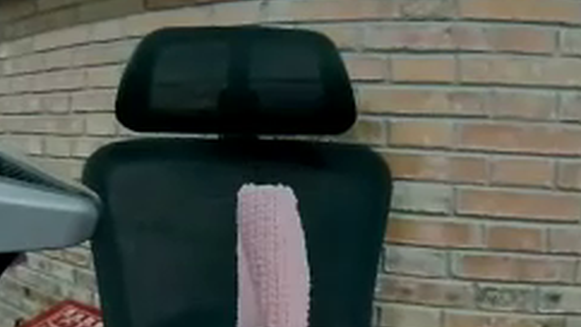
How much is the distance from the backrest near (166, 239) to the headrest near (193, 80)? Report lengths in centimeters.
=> 27.2 cm
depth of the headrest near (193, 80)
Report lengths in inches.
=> 21.7 in
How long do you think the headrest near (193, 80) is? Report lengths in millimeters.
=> 349 mm
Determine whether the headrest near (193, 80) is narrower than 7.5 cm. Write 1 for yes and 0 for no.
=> 0
